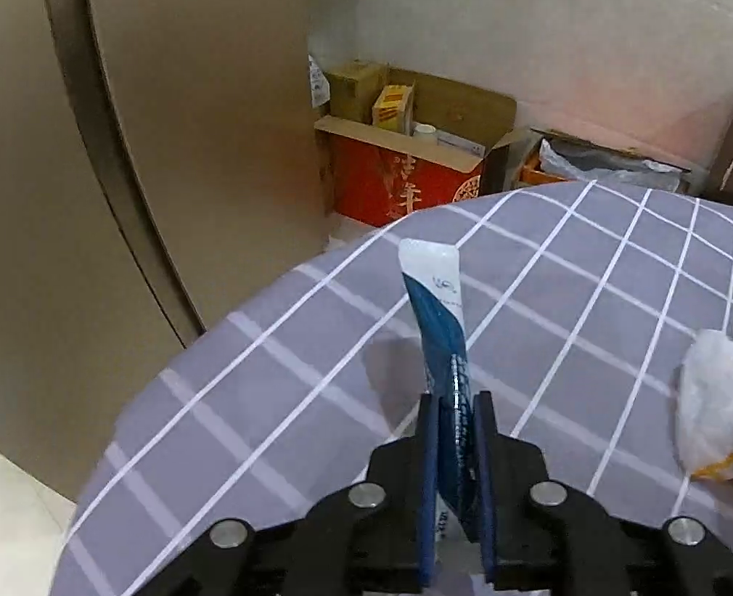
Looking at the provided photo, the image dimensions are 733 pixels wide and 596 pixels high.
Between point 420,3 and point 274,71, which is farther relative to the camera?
point 420,3

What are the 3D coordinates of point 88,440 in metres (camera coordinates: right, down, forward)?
(-0.520, 0.252, 0.674)

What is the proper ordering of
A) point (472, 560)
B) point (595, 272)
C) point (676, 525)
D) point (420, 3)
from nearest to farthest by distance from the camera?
point (676, 525)
point (472, 560)
point (595, 272)
point (420, 3)

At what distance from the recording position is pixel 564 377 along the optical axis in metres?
0.15

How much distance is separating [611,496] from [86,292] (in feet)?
2.32

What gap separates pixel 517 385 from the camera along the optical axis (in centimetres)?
15.3

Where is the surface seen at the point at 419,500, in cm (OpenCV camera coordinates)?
(0.9, 3.9, 7.9)

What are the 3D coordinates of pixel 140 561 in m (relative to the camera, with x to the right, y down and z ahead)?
(-0.080, 0.085, 0.116)

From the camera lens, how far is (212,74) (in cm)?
63.7

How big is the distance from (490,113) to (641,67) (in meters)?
0.40

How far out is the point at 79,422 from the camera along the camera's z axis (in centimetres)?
64.8

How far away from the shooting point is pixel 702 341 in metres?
0.14

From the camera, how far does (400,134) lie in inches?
39.78

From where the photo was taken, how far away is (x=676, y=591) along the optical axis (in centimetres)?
4.4

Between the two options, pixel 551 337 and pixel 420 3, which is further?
pixel 420 3

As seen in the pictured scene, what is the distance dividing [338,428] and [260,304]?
0.07 meters

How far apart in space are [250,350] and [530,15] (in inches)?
39.81

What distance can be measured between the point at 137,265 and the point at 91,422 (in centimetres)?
29.4

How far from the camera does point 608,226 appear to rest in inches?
8.16

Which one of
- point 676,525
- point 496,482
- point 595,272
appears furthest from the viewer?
point 595,272

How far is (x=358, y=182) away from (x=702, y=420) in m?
1.13

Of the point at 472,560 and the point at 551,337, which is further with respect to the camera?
the point at 551,337

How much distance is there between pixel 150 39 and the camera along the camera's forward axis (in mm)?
504
